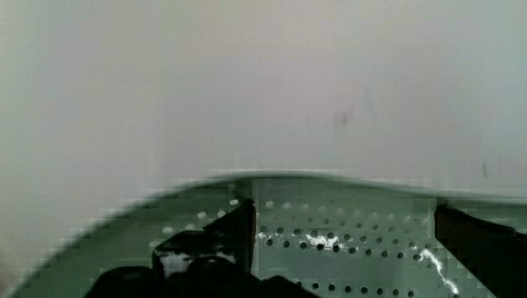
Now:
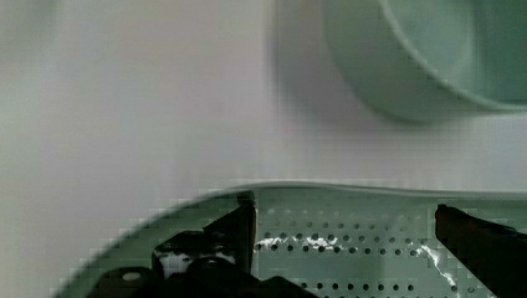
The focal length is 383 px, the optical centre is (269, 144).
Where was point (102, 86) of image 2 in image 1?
out of view
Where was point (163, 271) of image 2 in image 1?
on the gripper
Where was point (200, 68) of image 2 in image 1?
out of view
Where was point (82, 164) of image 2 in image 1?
out of view
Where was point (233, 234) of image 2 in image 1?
on the gripper
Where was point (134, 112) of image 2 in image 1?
out of view
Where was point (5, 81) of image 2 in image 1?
out of view
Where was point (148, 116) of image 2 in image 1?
out of view
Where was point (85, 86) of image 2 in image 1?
out of view
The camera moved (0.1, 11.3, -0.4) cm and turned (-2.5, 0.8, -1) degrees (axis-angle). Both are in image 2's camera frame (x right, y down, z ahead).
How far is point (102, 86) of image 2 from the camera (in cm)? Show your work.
Same point in image 1: out of view, so can't triangulate
Depth by eye ≈ 19.4 cm
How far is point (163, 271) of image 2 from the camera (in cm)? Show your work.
Same point in image 1: it moves with the camera, so can't triangulate
Depth by eye ≈ 10.3 cm
